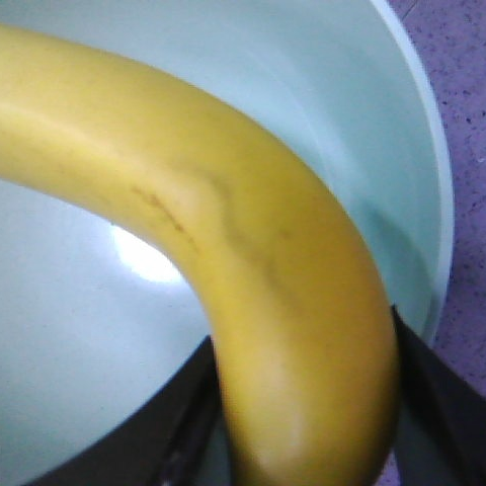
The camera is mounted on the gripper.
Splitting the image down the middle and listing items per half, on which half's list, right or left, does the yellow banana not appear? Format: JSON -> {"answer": "right"}
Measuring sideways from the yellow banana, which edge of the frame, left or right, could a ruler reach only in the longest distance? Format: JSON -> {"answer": "right"}
